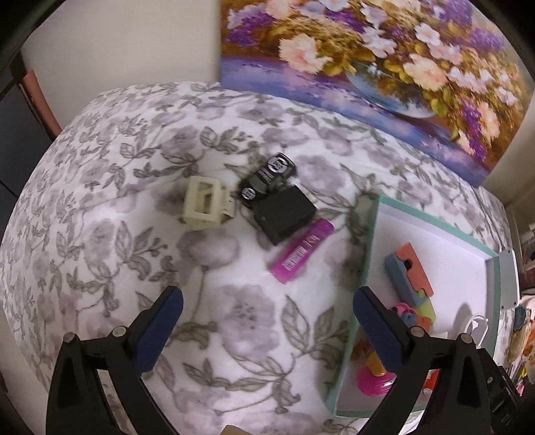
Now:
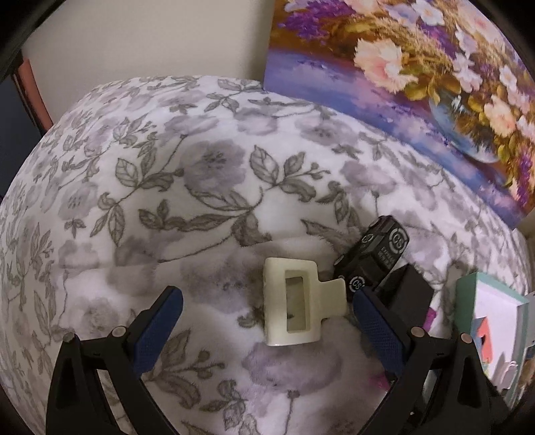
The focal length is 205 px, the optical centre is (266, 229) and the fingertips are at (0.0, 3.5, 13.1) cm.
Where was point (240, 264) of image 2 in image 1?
[182, 186]
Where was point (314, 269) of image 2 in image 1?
[218, 183]
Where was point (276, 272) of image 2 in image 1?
[193, 183]
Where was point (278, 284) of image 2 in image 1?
[193, 189]
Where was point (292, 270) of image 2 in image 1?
[204, 183]
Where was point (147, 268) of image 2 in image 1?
[134, 194]
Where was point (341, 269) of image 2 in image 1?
[239, 186]
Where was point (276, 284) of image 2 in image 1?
[192, 188]
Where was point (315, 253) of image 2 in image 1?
[226, 179]
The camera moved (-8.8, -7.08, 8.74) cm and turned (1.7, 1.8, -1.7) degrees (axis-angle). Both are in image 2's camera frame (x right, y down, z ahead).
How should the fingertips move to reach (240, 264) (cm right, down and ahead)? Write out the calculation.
Same point in image 1: (182, 186)
Lens distortion: too large to triangulate
Depth: about 13.7 cm
Right of the camera = (x - centre x) * depth / focal length = (240 - 266) * 13.7 / 205 = -1.7 cm
Down from the camera = (y - centre y) * depth / focal length = (264 - 229) * 13.7 / 205 = 2.3 cm
From the fingertips = (right, down, depth) - fingertips = (-1.7, 2.3, 13.7) - (0.0, 3.5, 13.1) = (-1.7, -1.2, 0.6) cm
Would the fingertips close on that exact spot? maybe
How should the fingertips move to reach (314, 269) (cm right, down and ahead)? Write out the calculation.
Same point in image 1: (218, 183)
Lens distortion: small
With the camera's turn undone = (218, 183) rotated by (-1.7, -1.8, 1.7) degrees = (213, 188)
Shift in x = 213 - 314 = -101 px
Pixels from centre = 213 - 266 = -53 px
Depth = (focal length * move right - pixels from centre * move ahead) / shift = (205 * (-8.8) - (-53) * 8.74) / (-101) = (-1804 - (-463.22)) / (-101) = -1340.78 / (-101) = 13.3 cm
Right of the camera = (x - centre x) * depth / focal length = (314 - 266) * 13.3 / 205 = 3.1 cm
Down from the camera = (y - centre y) * depth / focal length = (269 - 229) * 13.3 / 205 = 2.6 cm
From the fingertips = (right, down, depth) - fingertips = (3.1, 2.6, 13.3) - (0.0, 3.5, 13.1) = (3.1, -0.9, 0.2) cm
Would the fingertips close on that exact spot? maybe
